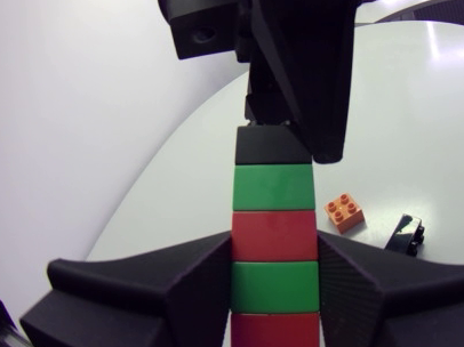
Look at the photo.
A robot ignoring depth compares the image sizes of the green brick seen at [276, 284] and the orange brick seen at [344, 210]. Would it underestimate or overestimate the true size of the green brick seen at [276, 284] relative to the orange brick seen at [344, 210]?
overestimate
If the camera had to face away from the orange brick seen at [344, 210], which way would it rotate, right or left?
left
Would a student be correct in claiming the camera is closer to the green brick seen at [276, 284] than to the orange brick seen at [344, 210]?
yes
